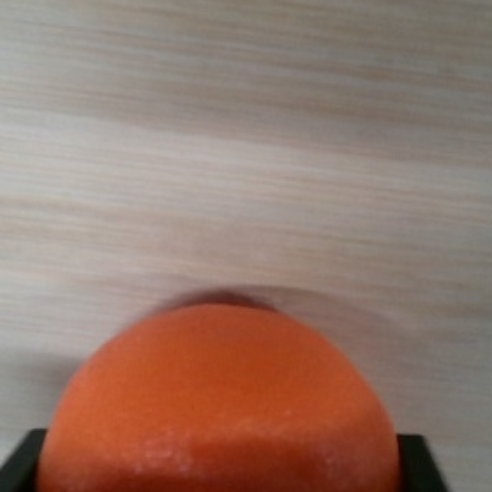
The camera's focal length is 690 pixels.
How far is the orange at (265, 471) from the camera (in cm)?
12.9
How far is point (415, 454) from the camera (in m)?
0.14
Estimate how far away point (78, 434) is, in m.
0.12
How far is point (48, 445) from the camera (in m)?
0.13
